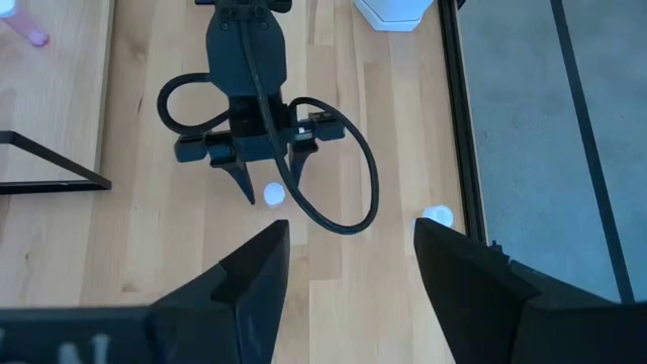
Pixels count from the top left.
Which is nearer to the camera, would you say: the spot at pixel column 609, row 296 or the spot at pixel column 206, row 163? Format: JSON
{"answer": "spot at pixel column 206, row 163"}

Which is nearer to the camera, would you say: the spot at pixel column 148, row 101 or the spot at pixel column 204, row 279? Format: JSON
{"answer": "spot at pixel column 204, row 279"}

Which is nearer to the camera, would you say: the spot at pixel column 473, row 279 or the spot at pixel column 215, row 246? Format: JSON
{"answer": "spot at pixel column 473, row 279"}

Tell me how far it is between the spot at pixel column 148, row 101 and the spot at pixel column 609, row 296. Measure in inches. Format: JSON
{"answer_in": 73.3}

